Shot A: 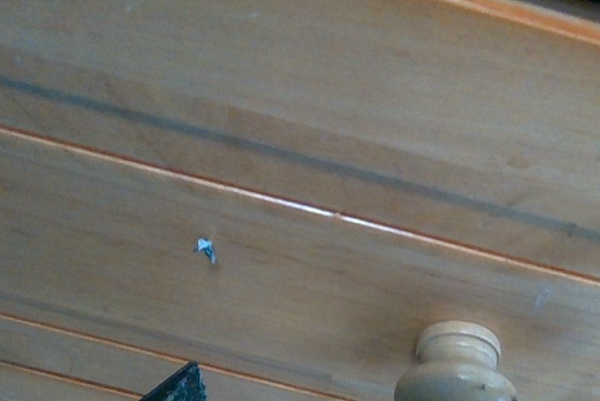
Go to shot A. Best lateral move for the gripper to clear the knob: left.
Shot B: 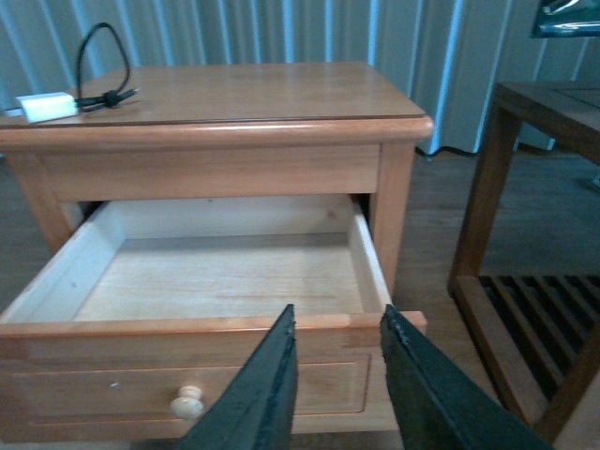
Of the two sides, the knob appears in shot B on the left.
